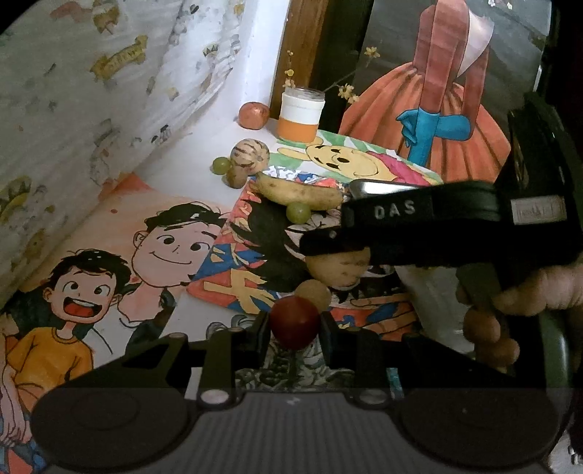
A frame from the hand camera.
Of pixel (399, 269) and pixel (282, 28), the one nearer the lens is pixel (399, 269).
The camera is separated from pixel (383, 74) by 24.1in.
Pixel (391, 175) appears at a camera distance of 18.0in.
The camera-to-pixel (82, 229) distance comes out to 7.6in.
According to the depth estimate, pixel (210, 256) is 8.6in from the camera.
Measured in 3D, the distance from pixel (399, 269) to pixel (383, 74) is 25.7in.
